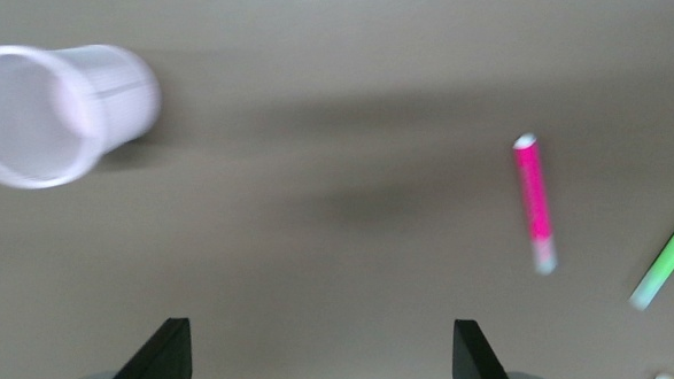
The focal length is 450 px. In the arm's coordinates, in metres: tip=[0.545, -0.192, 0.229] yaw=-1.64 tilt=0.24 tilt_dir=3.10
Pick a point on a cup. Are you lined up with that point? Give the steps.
Cup: pixel (57, 109)
Going straight down, the gripper lands at: (337, 149)
Error right in the picture: about -0.211 m
Error up in the picture: about 0.045 m
Picture right, in the arm's axes = (cos(yaw), sin(yaw)) = (cos(-1.64), sin(-1.64)) = (-0.069, -0.998)
Picture up, in the arm's axes = (-sin(yaw), cos(yaw)) = (0.998, -0.069)
Move = error right * picture right + error up * picture up = -0.211 * (-0.069, -0.998) + 0.045 * (0.998, -0.069) = (0.059, 0.207) m
New position = tip + move = (0.545, -0.192) + (0.059, 0.207) = (0.604, 0.015) m
Distance to move = sqrt(0.059^2 + 0.207^2) = 0.215 m
Lined up (within 0.02 m)? 0.215 >= 0.02, so no
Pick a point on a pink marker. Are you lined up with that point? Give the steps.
Pink marker: pixel (525, 147)
Going straight down, the gripper lands at: (337, 149)
Error right in the picture: about 0.160 m
Error up in the picture: about -0.001 m
Picture right, in the arm's axes = (cos(yaw), sin(yaw)) = (cos(-1.64), sin(-1.64)) = (-0.069, -0.998)
Picture up, in the arm's axes = (-sin(yaw), cos(yaw)) = (0.998, -0.069)
Move = error right * picture right + error up * picture up = 0.160 * (-0.069, -0.998) + (-0.001) * (0.998, -0.069) = (-0.012, -0.160) m
New position = tip + move = (0.545, -0.192) + (-0.012, -0.160) = (0.533, -0.352) m
Distance to move = sqrt((-0.012)^2 + (-0.160)^2) = 0.160 m
Lined up (within 0.02 m)? 0.160 >= 0.02, so no
